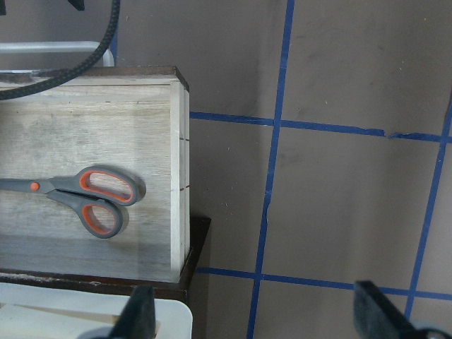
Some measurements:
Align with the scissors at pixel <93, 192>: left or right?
Left.

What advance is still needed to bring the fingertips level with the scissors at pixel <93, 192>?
About 8.3 in.

